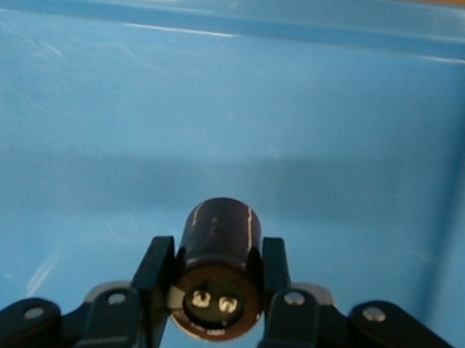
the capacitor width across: 2.6 centimeters
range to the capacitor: 13.8 centimeters
